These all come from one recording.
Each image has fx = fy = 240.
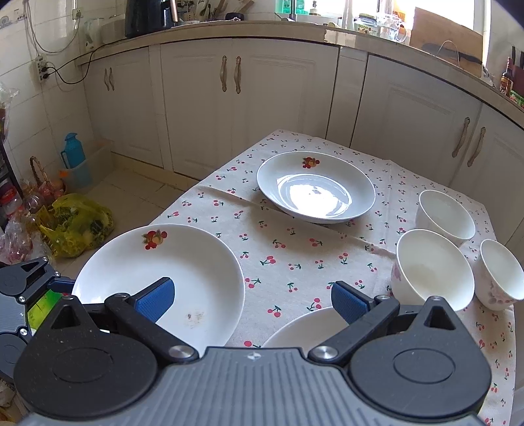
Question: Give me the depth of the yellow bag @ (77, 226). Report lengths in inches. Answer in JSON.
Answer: {"result_in": 35.3}

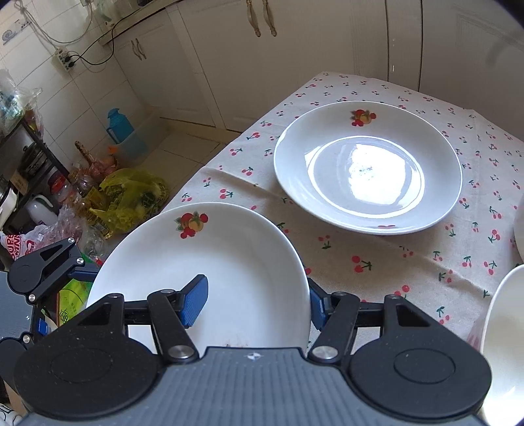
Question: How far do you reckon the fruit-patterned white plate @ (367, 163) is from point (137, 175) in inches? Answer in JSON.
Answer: {"result_in": 41.5}

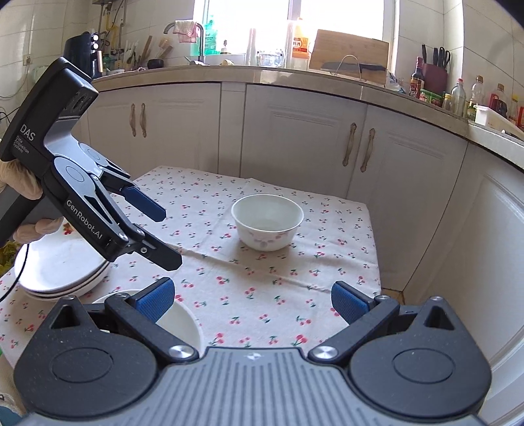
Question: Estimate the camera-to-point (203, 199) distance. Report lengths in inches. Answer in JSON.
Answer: {"result_in": 19.6}

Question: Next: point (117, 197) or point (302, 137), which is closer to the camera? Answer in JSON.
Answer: {"result": "point (117, 197)"}

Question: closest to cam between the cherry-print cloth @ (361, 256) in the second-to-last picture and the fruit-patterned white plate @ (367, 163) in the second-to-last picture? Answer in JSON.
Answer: {"result": "cherry-print cloth"}

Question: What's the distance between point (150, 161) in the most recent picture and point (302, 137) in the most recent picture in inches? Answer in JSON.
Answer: {"result_in": 24.8}

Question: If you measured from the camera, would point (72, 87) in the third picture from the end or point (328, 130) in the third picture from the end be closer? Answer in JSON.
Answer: {"result": "point (328, 130) in the third picture from the end"}

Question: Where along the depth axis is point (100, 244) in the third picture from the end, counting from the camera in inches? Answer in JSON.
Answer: {"result_in": 38.4}

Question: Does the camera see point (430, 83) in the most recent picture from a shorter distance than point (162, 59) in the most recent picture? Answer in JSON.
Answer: {"result": true}

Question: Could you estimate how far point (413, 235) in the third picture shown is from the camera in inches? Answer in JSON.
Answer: {"result_in": 29.9}

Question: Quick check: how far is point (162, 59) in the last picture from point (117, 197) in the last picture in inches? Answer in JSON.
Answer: {"result_in": 45.0}

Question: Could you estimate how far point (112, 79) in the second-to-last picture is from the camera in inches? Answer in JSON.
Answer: {"result_in": 48.1}

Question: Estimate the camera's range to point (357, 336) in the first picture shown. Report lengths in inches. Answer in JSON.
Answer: {"result_in": 2.5}

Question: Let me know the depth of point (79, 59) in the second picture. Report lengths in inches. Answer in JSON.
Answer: {"result_in": 37.2}

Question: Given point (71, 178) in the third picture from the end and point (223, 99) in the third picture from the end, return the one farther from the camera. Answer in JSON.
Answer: {"result": "point (71, 178) in the third picture from the end"}

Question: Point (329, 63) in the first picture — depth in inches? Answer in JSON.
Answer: {"result_in": 23.3}

